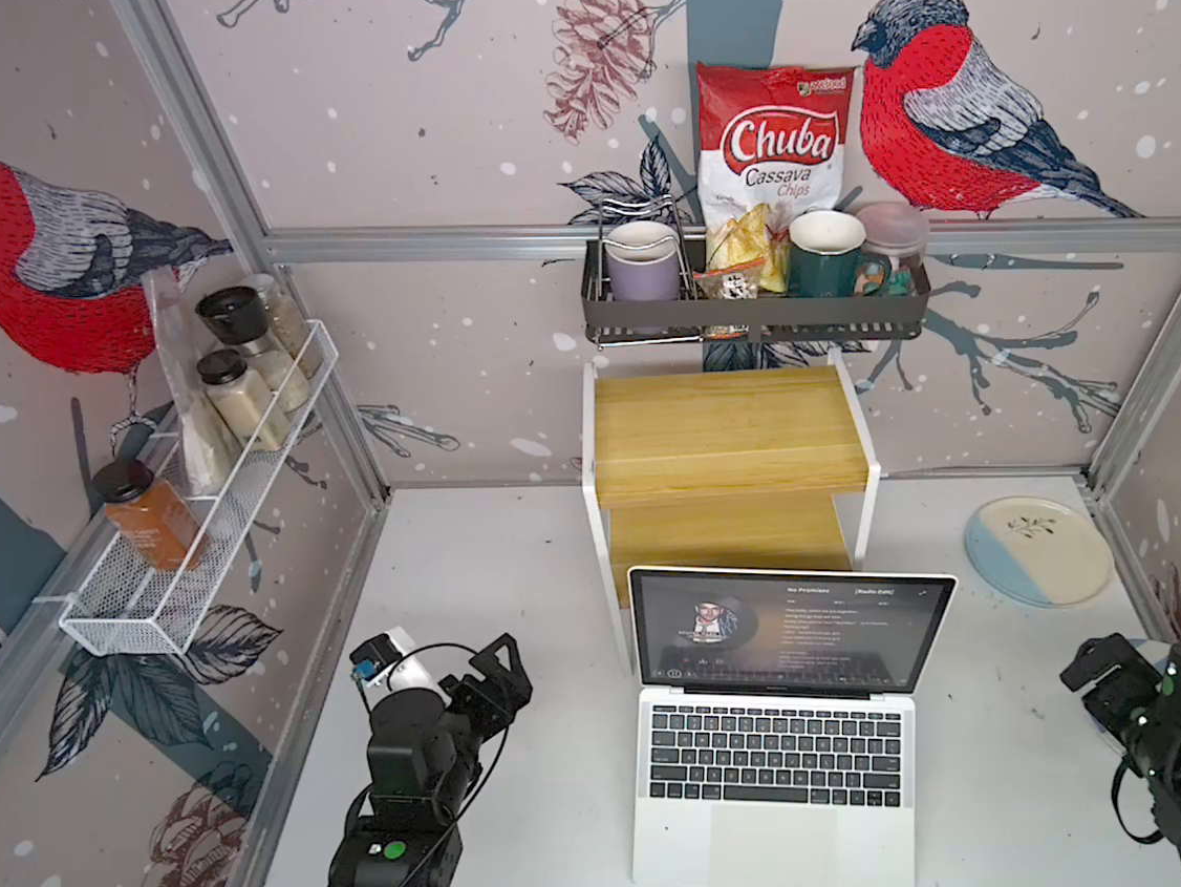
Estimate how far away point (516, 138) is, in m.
0.889
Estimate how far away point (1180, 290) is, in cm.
102.1
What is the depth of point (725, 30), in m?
0.816
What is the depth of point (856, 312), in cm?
88.6
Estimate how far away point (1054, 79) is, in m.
0.847
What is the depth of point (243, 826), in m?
0.926
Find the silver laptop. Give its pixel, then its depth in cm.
(775, 712), 84.1 cm
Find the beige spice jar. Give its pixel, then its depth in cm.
(249, 409), 78.4 cm
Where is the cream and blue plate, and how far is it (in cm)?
(1034, 550), 113.6 cm
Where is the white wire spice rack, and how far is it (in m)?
(157, 564), 0.670 m
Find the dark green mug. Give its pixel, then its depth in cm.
(823, 253), 81.2 cm
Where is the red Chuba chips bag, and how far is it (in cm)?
(773, 139), 79.5 cm
